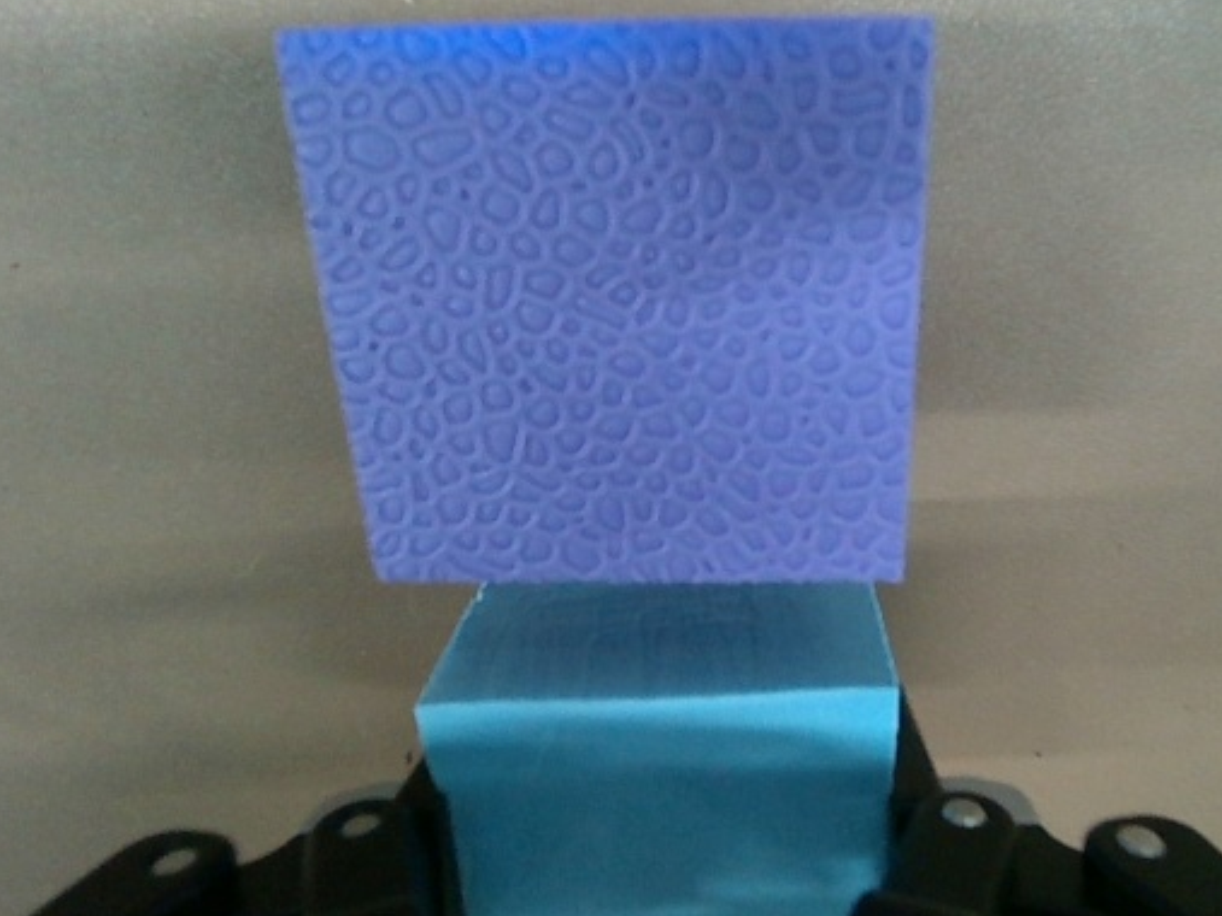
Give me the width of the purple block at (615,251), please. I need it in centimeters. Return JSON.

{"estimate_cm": 6.1}

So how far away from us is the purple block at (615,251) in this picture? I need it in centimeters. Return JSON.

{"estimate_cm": 9.4}

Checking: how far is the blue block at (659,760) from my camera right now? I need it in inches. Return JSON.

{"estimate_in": 4.7}

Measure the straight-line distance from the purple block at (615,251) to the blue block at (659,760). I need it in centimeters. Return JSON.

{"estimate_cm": 6.7}

